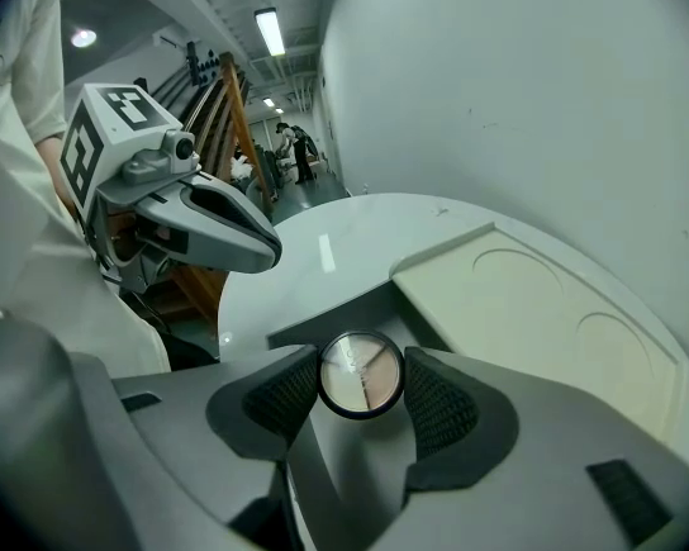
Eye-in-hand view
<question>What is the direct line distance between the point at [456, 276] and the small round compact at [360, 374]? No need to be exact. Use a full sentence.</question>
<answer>The point at [456, 276] and the small round compact at [360, 374] are 110 millimetres apart.</answer>
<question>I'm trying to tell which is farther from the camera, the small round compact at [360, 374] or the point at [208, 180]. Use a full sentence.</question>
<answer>Out of the small round compact at [360, 374] and the point at [208, 180], the one further from the camera is the point at [208, 180].</answer>
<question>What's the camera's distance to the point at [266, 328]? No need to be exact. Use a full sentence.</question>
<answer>From where the picture was taken, the point at [266, 328] is about 233 millimetres away.</answer>
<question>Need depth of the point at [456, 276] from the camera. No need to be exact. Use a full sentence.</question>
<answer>Relative to the camera, the point at [456, 276] sits at a depth of 145 millimetres.</answer>
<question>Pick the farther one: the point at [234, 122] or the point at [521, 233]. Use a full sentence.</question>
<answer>Seen from the camera, of the point at [234, 122] and the point at [521, 233] the further one is the point at [234, 122].</answer>
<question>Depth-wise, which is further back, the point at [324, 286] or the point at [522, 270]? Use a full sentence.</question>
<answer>Out of the point at [324, 286] and the point at [522, 270], the one further from the camera is the point at [324, 286].</answer>
